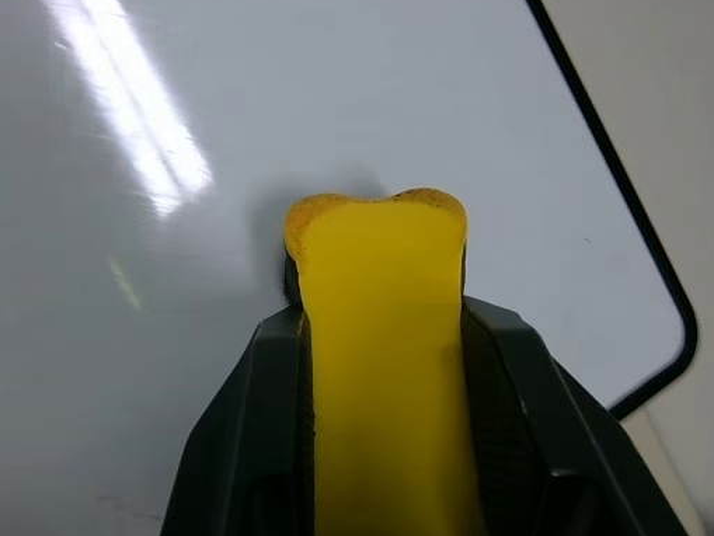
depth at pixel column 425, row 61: 13.8 cm
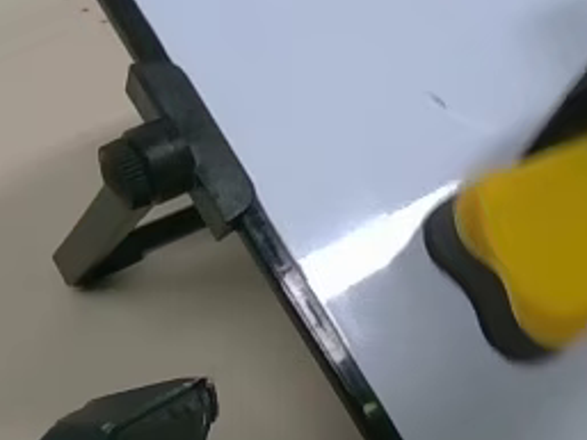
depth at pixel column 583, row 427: 17.2 cm
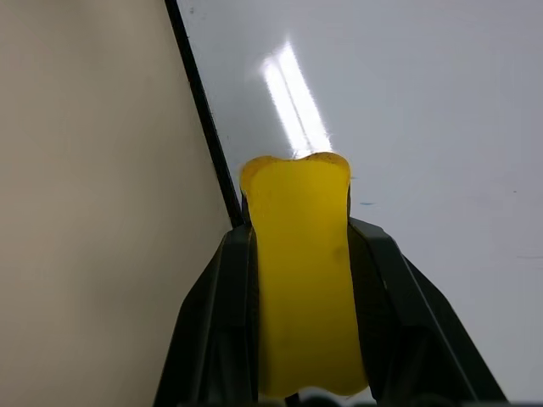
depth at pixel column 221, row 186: 12.3 cm
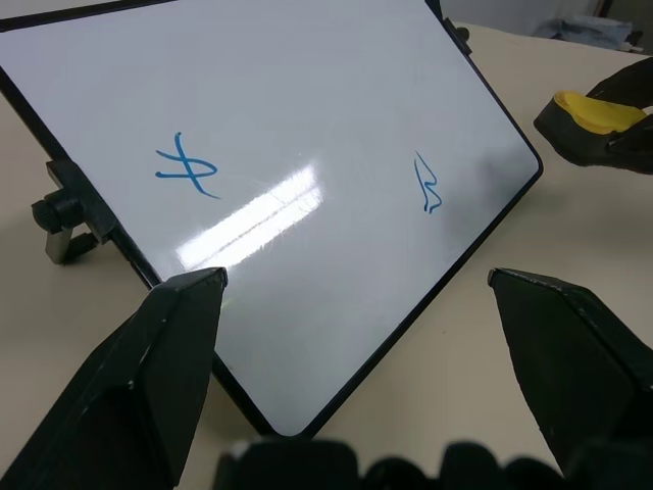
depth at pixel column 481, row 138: 27.8 cm
